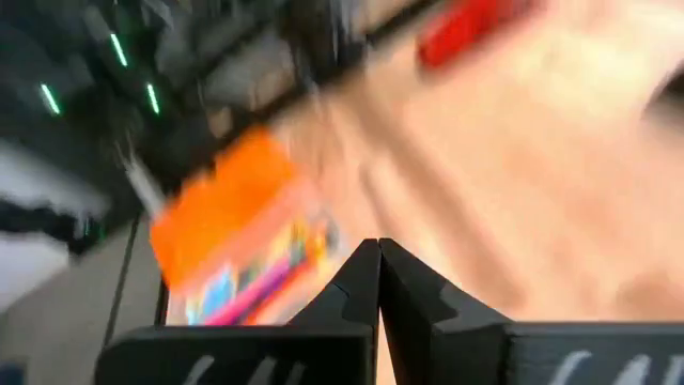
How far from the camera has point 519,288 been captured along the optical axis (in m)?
0.270

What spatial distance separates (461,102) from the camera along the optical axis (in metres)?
0.413

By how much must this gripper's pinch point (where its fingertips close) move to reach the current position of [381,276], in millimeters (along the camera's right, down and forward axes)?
(-3, 2, -26)

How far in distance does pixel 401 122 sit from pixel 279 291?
255 mm

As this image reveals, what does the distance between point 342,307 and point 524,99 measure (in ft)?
1.241

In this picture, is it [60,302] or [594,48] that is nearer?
[594,48]

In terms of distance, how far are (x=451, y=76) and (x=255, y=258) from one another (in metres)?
0.342

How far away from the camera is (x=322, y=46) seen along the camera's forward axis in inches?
21.76

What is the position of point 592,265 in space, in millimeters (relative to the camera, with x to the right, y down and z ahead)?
(180, 55, 254)

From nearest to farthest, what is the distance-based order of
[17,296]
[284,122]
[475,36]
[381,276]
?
[381,276]
[475,36]
[284,122]
[17,296]

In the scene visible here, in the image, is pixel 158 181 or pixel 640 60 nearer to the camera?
pixel 640 60

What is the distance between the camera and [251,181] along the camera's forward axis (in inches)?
21.05

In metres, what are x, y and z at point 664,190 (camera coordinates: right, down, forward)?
(0.237, -0.001, 0.258)

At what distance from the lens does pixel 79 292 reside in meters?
2.276

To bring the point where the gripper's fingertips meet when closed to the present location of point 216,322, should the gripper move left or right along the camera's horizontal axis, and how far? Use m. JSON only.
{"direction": "left", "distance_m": 0.166}

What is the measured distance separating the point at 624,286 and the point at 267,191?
16.17 inches

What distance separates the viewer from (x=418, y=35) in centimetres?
54.0

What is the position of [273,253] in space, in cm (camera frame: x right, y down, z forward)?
(-9.3, 7.6, 42.5)

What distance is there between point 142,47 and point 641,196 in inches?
19.88

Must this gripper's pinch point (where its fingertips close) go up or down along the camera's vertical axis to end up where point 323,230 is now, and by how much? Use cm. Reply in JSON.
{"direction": "down", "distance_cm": 2.7}

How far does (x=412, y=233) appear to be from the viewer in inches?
13.62

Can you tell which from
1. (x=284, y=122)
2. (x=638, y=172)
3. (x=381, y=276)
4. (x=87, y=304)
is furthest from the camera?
(x=87, y=304)

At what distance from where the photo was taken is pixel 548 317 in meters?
0.250

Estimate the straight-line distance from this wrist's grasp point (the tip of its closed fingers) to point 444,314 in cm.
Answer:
4.9

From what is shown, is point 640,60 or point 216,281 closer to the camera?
point 640,60

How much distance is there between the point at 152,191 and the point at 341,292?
600mm

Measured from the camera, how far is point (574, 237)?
0.271m
